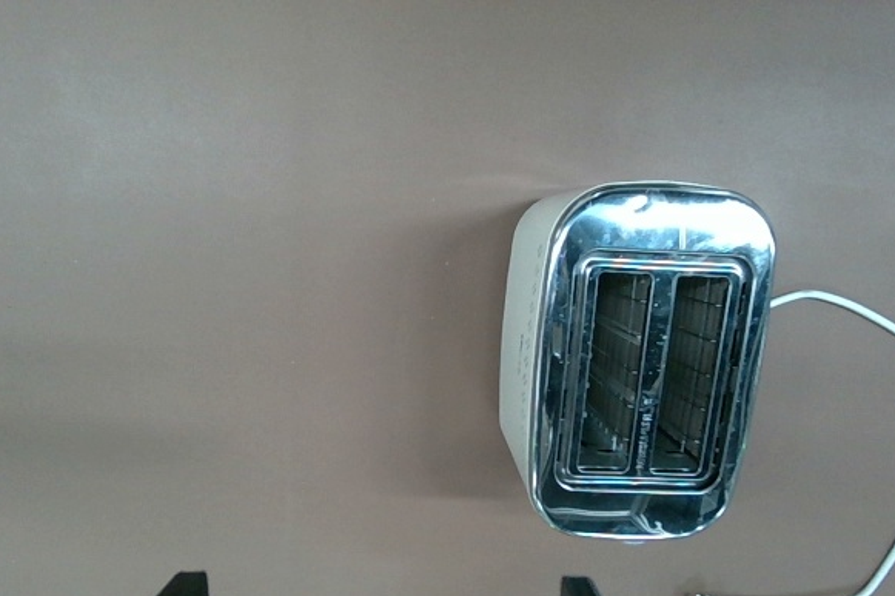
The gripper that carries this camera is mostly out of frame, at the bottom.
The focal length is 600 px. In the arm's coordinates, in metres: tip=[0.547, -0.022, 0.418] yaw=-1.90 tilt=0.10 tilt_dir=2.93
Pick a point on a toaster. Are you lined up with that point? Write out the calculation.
Toaster: at (644, 378)
Going straight down, the gripper lands at: (407, 340)
Gap right in the image ≈ 0.161 m
Gap up in the image ≈ 0.002 m
Image right, in the arm's axes = (cos(yaw), sin(yaw)) = (cos(-1.90), sin(-1.90)) = (-0.323, -0.946)
Image up, in the arm's axes = (-sin(yaw), cos(yaw)) = (0.946, -0.323)
Move = gap right × image right + gap up × image up = 0.161 × (-0.323, -0.946) + 0.002 × (0.946, -0.323) = (-0.050, -0.153) m
Target = tip + move = (0.547, -0.022) + (-0.050, -0.153) = (0.497, -0.175) m
Distance to move = √((-0.050)² + (-0.153)²) = 0.161 m
Lined up (within 0.02 m)? 0.161 ≥ 0.02, so no
